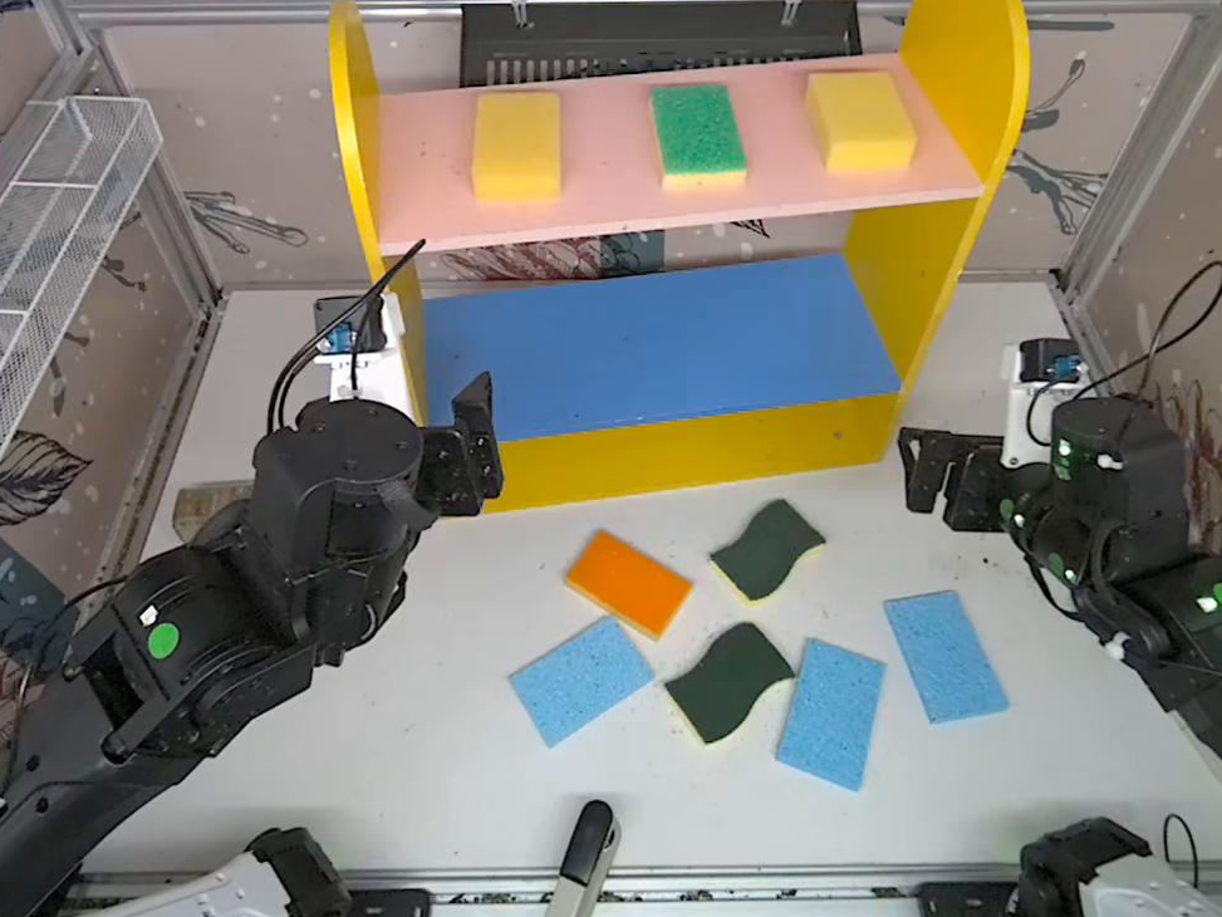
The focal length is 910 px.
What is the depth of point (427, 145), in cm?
77.6
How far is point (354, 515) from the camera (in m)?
0.409
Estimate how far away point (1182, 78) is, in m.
1.014
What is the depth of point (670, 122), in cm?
76.5
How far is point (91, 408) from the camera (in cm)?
101.1
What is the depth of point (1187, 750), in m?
0.847
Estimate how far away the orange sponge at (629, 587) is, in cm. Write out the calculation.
Opposite edges: (577, 557), (681, 617)
Actual size ~ 12.3 cm
Apparent size = sqrt((681 - 577)**2 + (617 - 557)**2) = 120 px
Distance from the camera = focal length * actual size / apparent size = 910 * 12.3 / 120 = 93.3 cm
